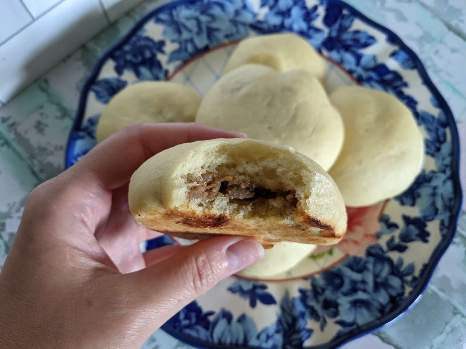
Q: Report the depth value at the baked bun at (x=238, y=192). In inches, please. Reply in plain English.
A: Depth: 7.9 inches.
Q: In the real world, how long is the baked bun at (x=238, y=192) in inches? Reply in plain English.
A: Estimated 3.2 inches.
